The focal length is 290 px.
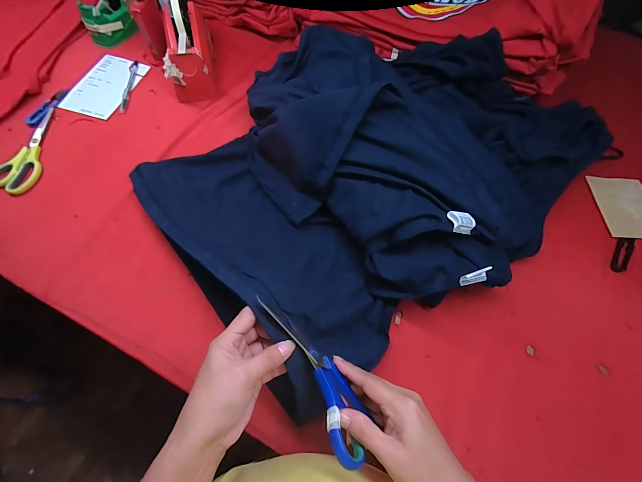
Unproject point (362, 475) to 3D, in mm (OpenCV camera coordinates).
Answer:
(39, 223, 283)

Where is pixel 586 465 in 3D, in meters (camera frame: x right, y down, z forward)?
(0.325, 0.275, 0.368)

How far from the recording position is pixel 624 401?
0.399 m

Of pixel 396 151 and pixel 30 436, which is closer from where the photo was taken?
pixel 396 151

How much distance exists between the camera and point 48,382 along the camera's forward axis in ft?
3.321

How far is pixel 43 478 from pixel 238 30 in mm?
1498

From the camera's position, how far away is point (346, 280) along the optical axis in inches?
16.50

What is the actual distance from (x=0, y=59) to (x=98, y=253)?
0.501 meters

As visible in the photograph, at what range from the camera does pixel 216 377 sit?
0.252m

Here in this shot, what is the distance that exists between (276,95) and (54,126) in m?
0.433

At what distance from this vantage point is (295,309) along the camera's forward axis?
12.68 inches

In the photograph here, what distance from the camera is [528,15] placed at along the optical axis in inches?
18.99

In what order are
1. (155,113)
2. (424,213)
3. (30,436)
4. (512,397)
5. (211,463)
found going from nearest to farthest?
(211,463), (424,213), (512,397), (155,113), (30,436)

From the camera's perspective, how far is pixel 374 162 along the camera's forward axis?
1.283ft

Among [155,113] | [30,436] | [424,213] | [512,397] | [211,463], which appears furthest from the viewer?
[30,436]

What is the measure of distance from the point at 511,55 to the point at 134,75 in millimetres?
729

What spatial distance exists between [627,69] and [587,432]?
0.896 metres

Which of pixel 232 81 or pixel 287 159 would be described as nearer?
pixel 287 159

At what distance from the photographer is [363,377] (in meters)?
0.289

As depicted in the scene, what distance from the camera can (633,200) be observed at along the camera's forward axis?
535 mm

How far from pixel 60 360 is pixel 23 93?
902 mm

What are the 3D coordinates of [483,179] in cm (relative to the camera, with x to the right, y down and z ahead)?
(21.4, -8.2, 38.6)

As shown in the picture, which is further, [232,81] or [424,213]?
[232,81]
